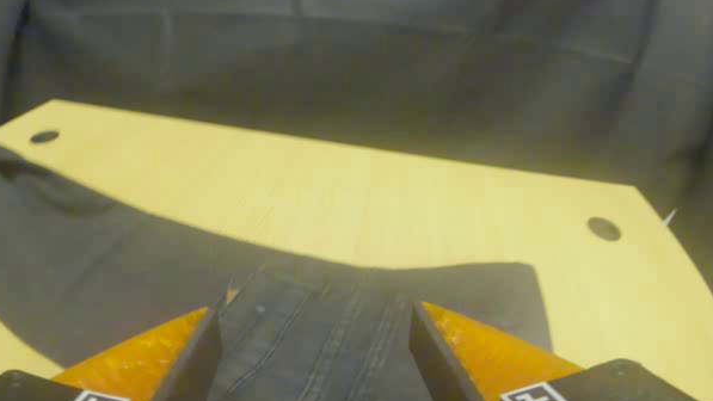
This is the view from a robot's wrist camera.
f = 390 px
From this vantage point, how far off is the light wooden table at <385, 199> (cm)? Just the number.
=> 47.6
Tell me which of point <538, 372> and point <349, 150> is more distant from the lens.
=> point <349, 150>
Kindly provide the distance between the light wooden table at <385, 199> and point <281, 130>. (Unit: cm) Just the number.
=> 34.7
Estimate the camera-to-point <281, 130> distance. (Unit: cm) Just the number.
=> 73.0
